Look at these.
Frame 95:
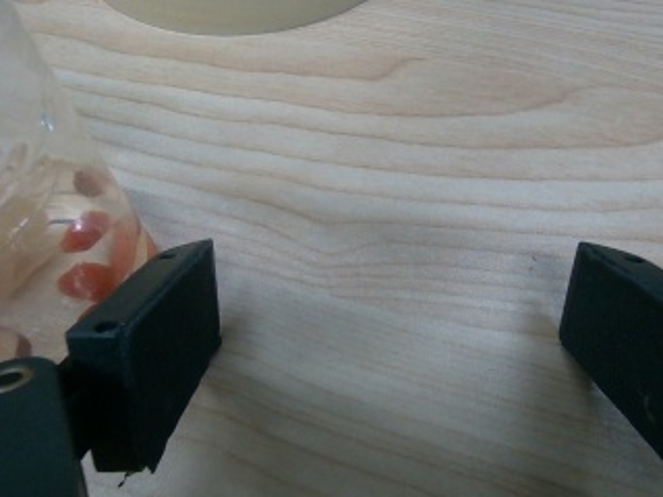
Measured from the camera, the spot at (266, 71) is 143 millimetres away.
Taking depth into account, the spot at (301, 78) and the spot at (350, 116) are 23 millimetres apart.
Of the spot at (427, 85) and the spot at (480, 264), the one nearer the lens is the spot at (480, 264).
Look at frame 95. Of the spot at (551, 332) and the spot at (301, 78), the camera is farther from the spot at (301, 78).
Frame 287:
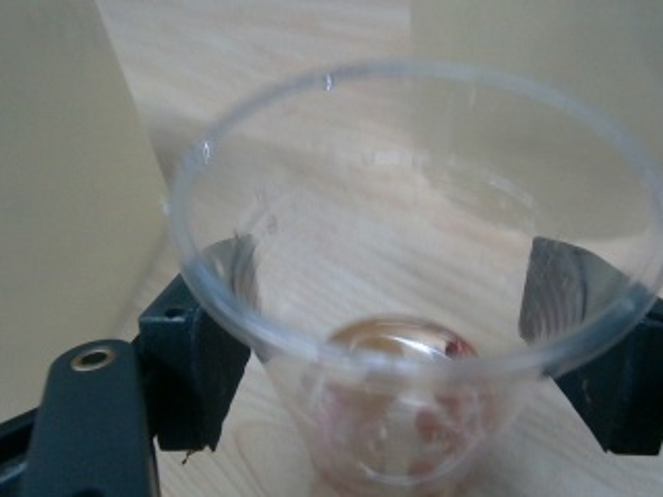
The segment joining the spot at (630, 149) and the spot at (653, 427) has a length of 115 millimetres.
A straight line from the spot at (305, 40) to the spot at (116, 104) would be 224 millimetres long.
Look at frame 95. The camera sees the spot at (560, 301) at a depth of 104 millimetres.
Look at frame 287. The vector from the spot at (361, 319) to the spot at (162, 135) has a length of 185 millimetres.
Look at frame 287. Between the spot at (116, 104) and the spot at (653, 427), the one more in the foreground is the spot at (653, 427).
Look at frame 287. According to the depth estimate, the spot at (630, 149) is 150 millimetres from the camera.
